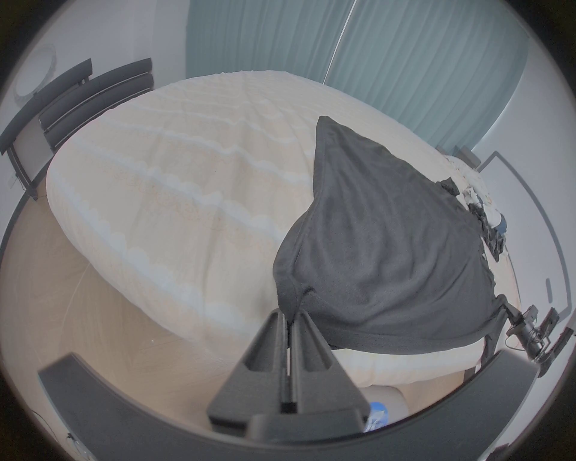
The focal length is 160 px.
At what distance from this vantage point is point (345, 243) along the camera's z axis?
13.6 cm

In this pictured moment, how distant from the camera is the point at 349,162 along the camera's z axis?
219mm

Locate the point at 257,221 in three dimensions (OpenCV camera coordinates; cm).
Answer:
(-2.6, -0.8, 13.4)

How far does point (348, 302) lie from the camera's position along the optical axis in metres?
0.110

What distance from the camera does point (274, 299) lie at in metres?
0.108

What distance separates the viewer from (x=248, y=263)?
11.4 cm

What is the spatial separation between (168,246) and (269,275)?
8.2cm

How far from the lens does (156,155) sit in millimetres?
143

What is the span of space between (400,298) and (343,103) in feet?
2.504

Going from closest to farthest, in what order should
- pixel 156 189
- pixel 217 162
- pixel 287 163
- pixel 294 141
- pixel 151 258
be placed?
pixel 151 258 < pixel 156 189 < pixel 217 162 < pixel 287 163 < pixel 294 141

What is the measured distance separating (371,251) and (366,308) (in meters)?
0.053

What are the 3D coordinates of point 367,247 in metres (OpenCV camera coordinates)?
(0.076, 0.016, 0.139)

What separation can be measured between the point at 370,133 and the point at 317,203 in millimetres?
416

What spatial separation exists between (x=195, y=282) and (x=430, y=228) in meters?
0.304

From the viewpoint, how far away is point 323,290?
0.109 m

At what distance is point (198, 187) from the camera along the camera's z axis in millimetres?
135

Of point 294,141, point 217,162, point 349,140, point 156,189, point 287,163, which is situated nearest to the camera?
point 156,189

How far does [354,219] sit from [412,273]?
8.9 centimetres

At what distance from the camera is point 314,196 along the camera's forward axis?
0.541 ft

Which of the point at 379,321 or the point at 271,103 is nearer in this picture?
the point at 379,321

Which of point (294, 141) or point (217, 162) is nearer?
point (217, 162)

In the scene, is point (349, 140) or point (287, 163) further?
point (349, 140)

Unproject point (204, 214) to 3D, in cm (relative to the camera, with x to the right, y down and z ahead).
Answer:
(-7.1, -1.4, 12.3)
